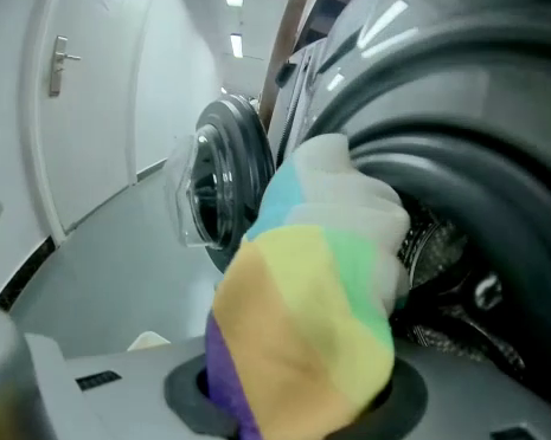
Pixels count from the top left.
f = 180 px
[request] So is the open door at column 216, row 195 further from the camera than 72 centimeters, would you say? (Y/N)
[reply] N
[request] How far is the open door at column 216, row 195 away from the striped cloth at column 301, row 342?
[reply] approx. 34.2 centimeters
[request] Tell me how far into the scene the striped cloth at column 301, row 342 sits, measured from the camera.
[reply] approx. 4.8 centimeters
[request] How far away from the viewer does point column 269, row 161 sit?
[reply] approx. 30.3 centimeters
